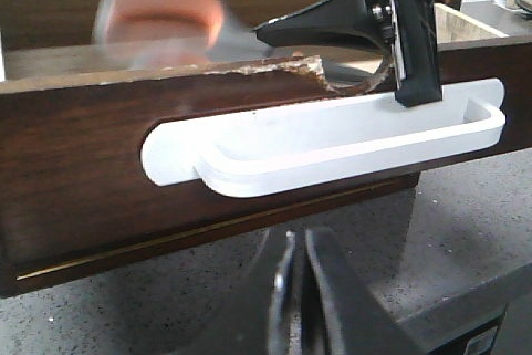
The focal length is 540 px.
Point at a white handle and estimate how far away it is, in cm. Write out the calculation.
Pixel: (335, 136)
Edges: (144, 170), (503, 116)
Apparent size = sqrt((503 - 144)^2 + (170 - 116)^2) = 363 px
True size ≈ 17.9 cm
Distance from the camera = focal length * true size / apparent size = 540 * 17.9 / 363 = 26.6 cm
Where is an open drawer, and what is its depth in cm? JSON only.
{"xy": [82, 157], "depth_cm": 21.9}
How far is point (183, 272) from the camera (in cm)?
39.2
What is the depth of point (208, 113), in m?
0.237
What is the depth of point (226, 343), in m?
0.071
